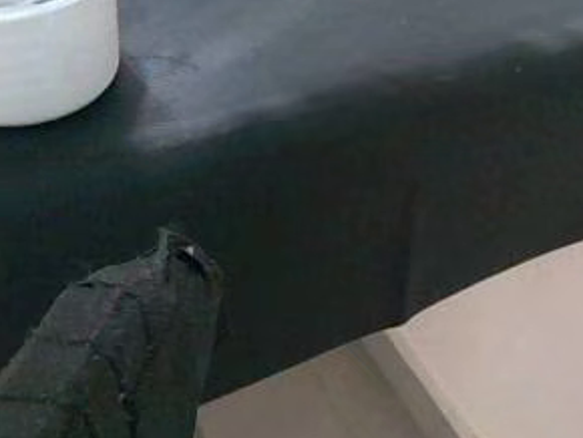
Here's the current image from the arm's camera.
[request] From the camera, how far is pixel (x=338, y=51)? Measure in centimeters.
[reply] Approximately 28.7 centimeters.
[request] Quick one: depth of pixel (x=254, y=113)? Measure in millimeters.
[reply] I'd say 265 millimeters.
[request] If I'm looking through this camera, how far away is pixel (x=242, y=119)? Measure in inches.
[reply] It's about 10.4 inches away.
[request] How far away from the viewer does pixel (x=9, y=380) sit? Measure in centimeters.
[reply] 7.5 centimeters.
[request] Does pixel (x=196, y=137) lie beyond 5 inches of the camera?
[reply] Yes
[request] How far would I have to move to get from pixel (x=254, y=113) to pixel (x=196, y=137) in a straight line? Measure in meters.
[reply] Straight line: 0.021 meters.
